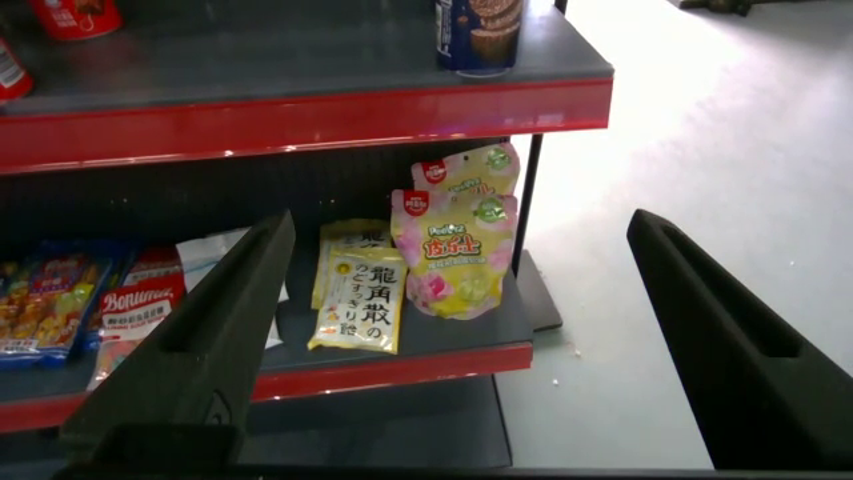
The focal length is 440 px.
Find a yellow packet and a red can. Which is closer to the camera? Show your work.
Yellow packet: at (360, 312), depth ≈ 68.2 cm
Red can: at (75, 19), depth ≈ 41.3 cm
Depths: 41.3 < 68.2
Closer to the camera: red can
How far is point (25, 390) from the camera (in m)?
0.62
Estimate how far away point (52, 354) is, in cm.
63.4
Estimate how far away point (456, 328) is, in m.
0.69
